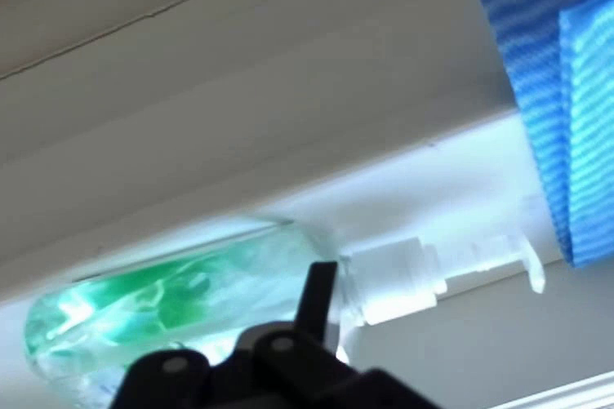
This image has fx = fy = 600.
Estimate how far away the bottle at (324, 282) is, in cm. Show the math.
True size ≈ 18.7 cm
Edges: (30, 365), (498, 233)
Size in pixels = √((498 − 30)² + (365 − 233)²) = 486 px
Distance = focal length × true size ÷ size in pixels = 600 × 18.7 ÷ 486 = 23.1 cm
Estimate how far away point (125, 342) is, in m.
0.215
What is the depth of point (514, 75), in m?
0.181
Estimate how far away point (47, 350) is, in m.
0.223
